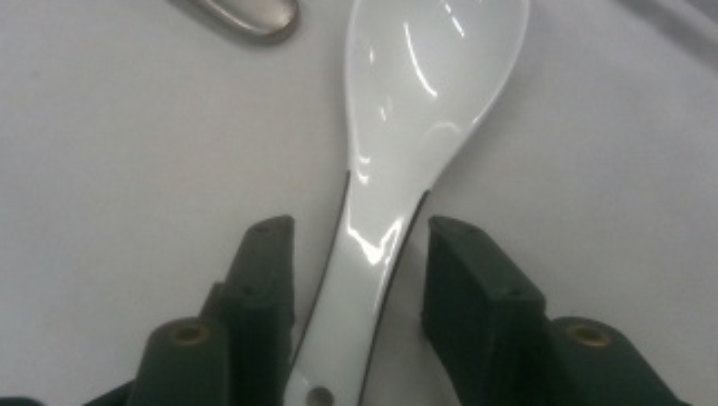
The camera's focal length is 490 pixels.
Query: Of the two, the spot at pixel <471, 12> and the spot at pixel <99, 159>, which one is farther back? Tell me briefly.
Result: The more distant is the spot at pixel <99, 159>.
Query: How big is the depth gap between the spot at pixel <707, 288> and the spot at pixel <482, 297> (m)? Tell me briefly.
Result: 0.045 metres, approximately.
Query: From where this photo was taken, how far away is the white ceramic soup spoon at <404, 163> (m)? Tell me briefly.
Result: The depth is 0.109 metres.
Query: Depth reading at the spot at pixel <199, 358> (m)? Tell me briefly.
Result: Close to 0.060 metres.
Query: The spot at pixel <598, 177>: more than 0.2 metres from the lens or not?
Result: no
Query: Report the depth value at the spot at pixel <603, 99>. Use m. Tell me briefly.
Result: 0.132 metres.
